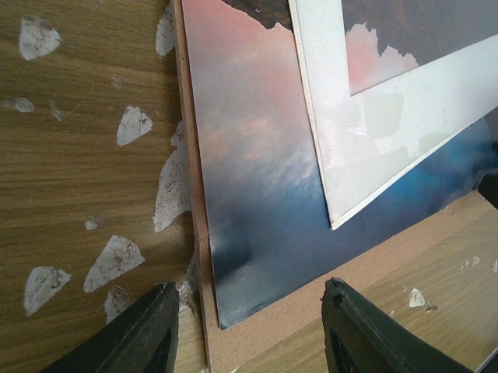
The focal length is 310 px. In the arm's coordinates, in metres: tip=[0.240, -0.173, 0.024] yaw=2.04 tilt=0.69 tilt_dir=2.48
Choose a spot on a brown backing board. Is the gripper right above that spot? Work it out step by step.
Brown backing board: pixel (230, 347)
Where the gripper would land: (226, 282)
Gap right in the image ≈ 0.002 m
Gap up in the image ≈ -0.028 m
Image right, in the arm's axes = (cos(yaw), sin(yaw)) = (cos(2.04), sin(2.04)) = (-0.452, 0.892)
Image up, in the arm's axes = (-sin(yaw), cos(yaw)) = (-0.892, -0.452)
Move = gap right · image right + gap up · image up = 0.002 · (-0.452, 0.892) + (-0.028) · (-0.892, -0.452) = (0.024, 0.014) m
Target = tip + move = (0.240, -0.173) + (0.024, 0.014) = (0.264, -0.159) m
Distance to move = √(0.024² + 0.014²) = 0.028 m
Lined up (within 0.02 m)? 0.028 ≥ 0.02, so no
